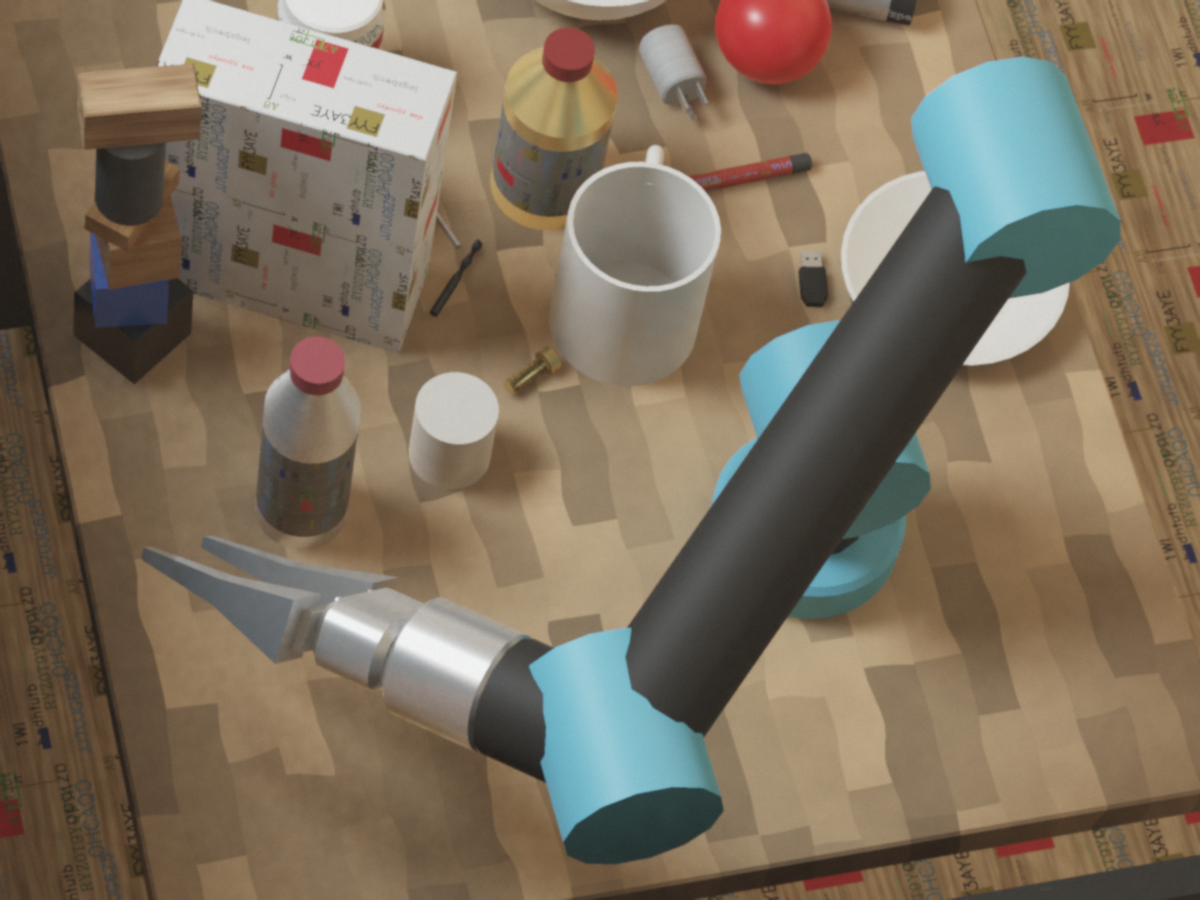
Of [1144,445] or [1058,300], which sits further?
[1144,445]

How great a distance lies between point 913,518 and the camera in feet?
8.666

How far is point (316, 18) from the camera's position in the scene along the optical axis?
2.648 metres

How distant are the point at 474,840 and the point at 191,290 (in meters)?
0.368

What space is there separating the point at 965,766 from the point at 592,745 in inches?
13.86

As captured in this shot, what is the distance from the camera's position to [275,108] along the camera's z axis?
8.162ft

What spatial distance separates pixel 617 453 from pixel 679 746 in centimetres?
38.5

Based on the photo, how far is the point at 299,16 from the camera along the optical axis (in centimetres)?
264.9

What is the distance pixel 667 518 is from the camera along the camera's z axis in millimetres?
2623

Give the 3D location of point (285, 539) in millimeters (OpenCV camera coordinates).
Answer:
(-181, 52, 2578)

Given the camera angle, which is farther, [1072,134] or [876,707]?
[876,707]

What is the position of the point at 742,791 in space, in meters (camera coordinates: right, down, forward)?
(0.081, 0.193, 2.538)

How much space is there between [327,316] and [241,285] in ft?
0.177

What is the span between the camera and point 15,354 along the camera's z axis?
136.75 inches

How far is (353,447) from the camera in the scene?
2516mm

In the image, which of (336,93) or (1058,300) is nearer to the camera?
(336,93)

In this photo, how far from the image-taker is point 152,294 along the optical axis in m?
2.565
